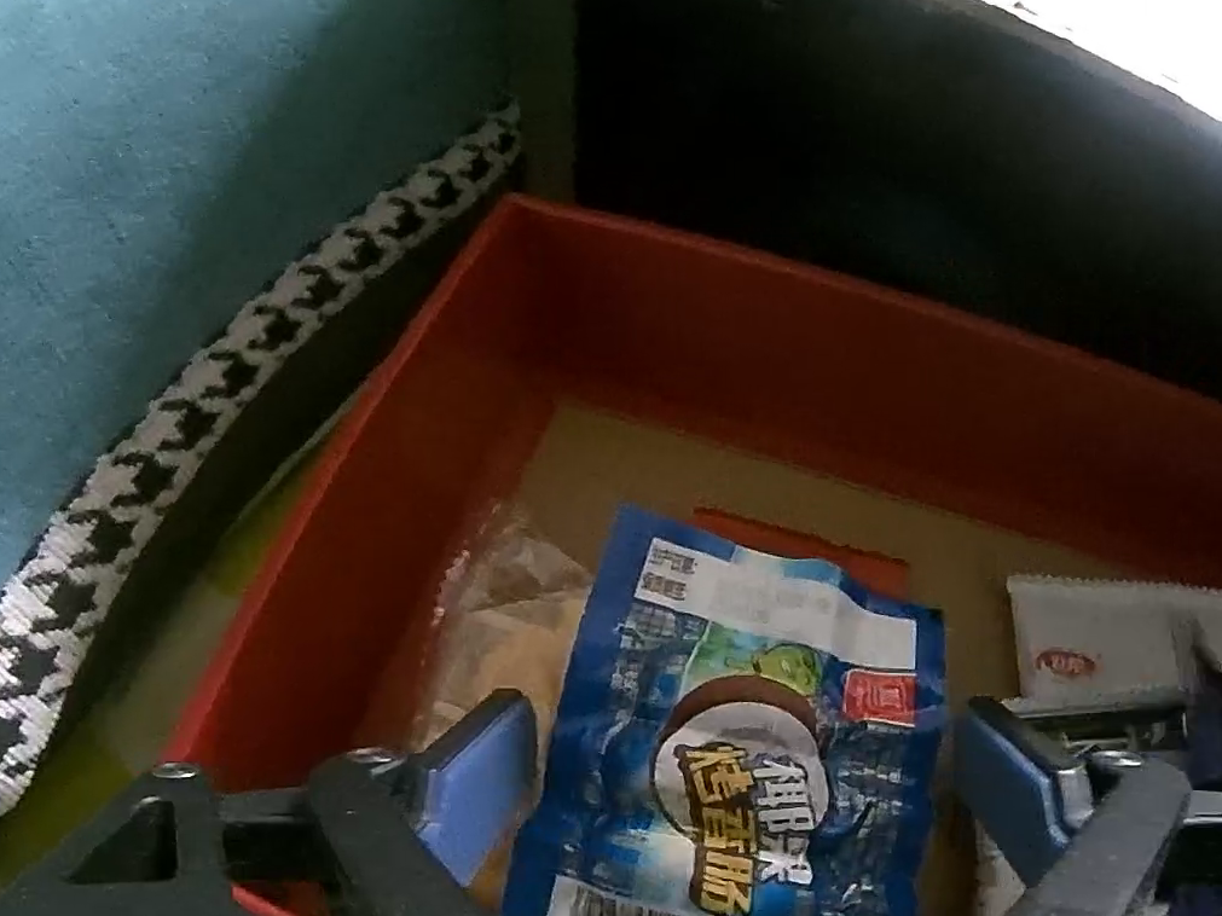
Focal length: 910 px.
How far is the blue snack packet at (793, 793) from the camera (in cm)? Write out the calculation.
True size ≈ 6.1 cm
Edges: (555, 726), (928, 831)
Apparent size = sqrt((928 - 555)^2 + (831 - 726)^2) = 387 px
Distance = focal length * true size / apparent size = 910 * 6.1 / 387 = 14.3 cm
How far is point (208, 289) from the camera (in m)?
0.172
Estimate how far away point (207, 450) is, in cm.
18.5
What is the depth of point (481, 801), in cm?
11.1
